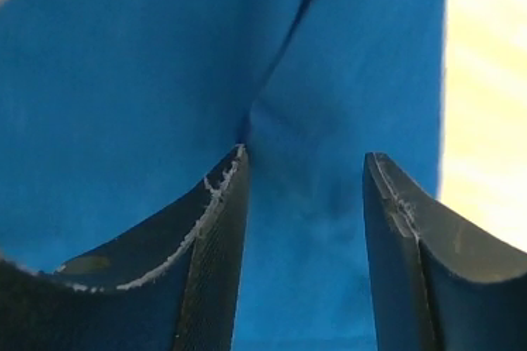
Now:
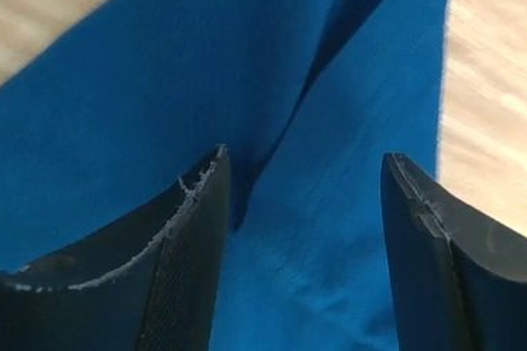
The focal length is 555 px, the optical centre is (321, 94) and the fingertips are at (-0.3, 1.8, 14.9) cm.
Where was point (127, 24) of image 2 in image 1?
out of view
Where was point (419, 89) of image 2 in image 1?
[420, 20]
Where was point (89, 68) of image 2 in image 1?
out of view
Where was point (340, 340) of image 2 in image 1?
[346, 273]
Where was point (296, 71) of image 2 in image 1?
out of view
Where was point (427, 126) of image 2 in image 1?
[430, 64]
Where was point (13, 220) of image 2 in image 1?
[12, 136]
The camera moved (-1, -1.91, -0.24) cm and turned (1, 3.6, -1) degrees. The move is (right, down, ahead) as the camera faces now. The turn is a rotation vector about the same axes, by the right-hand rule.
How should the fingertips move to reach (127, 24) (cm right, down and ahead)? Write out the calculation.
In image 1: out of view, so can't triangulate
Depth by eye ≈ 13.5 cm
Right of the camera = (x - centre x) × depth / focal length = (127 - 321) × 13.5 / 555 = -4.7 cm
Down from the camera = (y - centre y) × depth / focal length = (24 - 94) × 13.5 / 555 = -1.7 cm
From the fingertips = (right, down, depth) - fingertips = (-4.7, -1.7, 13.5) - (-0.3, 1.8, 14.9) = (-4.4, -3.5, -1.4) cm
Between the fingers? no
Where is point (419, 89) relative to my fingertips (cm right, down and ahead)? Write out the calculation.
In image 1: (420, 20)
Lens distortion: small
With the camera's turn undone = (420, 20) rotated by (-1, -3.6, 1) degrees = (385, 32)
Disparity in y = 32 - 89 = -57 px
Pixels from centre = 32 - 94 = -62 px
Depth = (focal length × move down - pixels from centre × move ahead) / disparity = (555 × (-1.91) - (-62) × (-0.24)) / (-57) = (-1060.05 - 14.88) / (-57) = -1074.93 / (-57) = 18.9 cm
Right of the camera = (x - centre x) × depth / focal length = (419 - 321) × 18.9 / 555 = 3.3 cm
Down from the camera = (y - centre y) × depth / focal length = (89 - 94) × 18.9 / 555 = -0.2 cm
From the fingertips = (right, down, depth) - fingertips = (3.3, -0.2, 18.9) - (-0.3, 1.8, 14.9) = (3.6, -2.0, 4.0) cm
Between the fingers? no
